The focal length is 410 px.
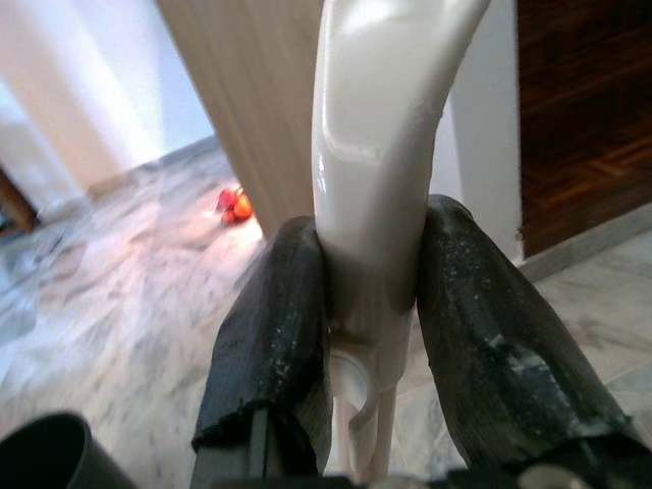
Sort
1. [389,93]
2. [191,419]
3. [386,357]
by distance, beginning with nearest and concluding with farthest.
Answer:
[389,93], [386,357], [191,419]

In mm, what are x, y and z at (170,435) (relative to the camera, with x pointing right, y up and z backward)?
(-387, -483, -1021)

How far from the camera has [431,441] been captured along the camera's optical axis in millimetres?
833

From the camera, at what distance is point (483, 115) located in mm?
814

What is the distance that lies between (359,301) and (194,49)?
1043 mm

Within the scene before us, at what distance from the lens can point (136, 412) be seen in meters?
1.12

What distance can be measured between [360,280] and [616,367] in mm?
992

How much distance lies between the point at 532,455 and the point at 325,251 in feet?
0.20

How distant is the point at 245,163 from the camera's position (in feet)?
3.75

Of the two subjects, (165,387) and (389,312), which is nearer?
(389,312)

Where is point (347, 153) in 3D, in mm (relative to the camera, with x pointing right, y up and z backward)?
(3, 14, -67)

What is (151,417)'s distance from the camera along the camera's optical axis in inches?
42.90

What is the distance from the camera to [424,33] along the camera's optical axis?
6.2 cm

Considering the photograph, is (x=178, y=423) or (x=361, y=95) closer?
(x=361, y=95)

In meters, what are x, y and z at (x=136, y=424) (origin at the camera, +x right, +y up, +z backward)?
(-0.503, -0.485, -1.087)

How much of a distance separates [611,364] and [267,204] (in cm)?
92.1

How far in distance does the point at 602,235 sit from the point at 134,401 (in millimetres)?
1312

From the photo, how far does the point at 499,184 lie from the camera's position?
884mm

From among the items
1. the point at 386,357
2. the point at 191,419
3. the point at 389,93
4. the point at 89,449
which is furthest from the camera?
the point at 191,419

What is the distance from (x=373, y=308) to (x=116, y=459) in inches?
46.86

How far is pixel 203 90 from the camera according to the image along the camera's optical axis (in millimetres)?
1016

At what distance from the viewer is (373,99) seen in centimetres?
6.5

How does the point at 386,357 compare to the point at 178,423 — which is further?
the point at 178,423
